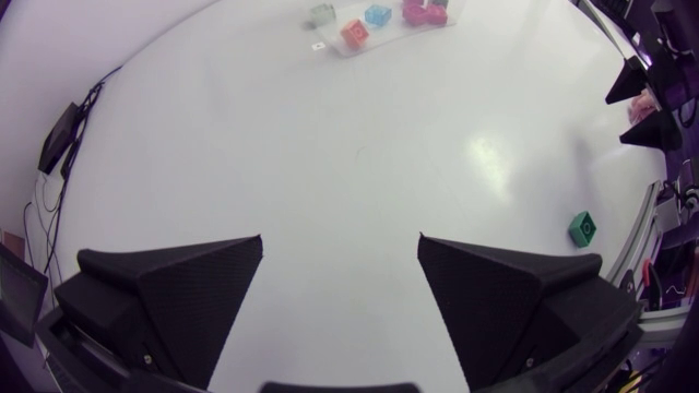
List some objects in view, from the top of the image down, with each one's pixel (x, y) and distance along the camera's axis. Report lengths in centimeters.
- blue translucent block: [376, 14], 29.6 cm
- green toy block: [322, 14], 32.9 cm
- clear plastic tray: [329, 18], 34.0 cm

